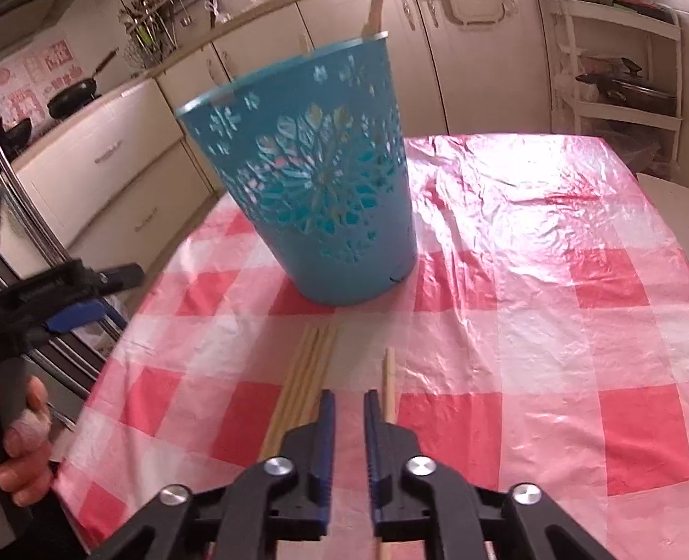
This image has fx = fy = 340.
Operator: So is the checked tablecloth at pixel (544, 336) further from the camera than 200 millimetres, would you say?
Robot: No
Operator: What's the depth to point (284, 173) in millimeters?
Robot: 148 millimetres
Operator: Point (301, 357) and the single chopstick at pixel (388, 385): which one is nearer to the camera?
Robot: The single chopstick at pixel (388, 385)
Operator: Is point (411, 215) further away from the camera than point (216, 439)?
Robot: Yes
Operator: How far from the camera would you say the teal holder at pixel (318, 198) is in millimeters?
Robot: 161 millimetres
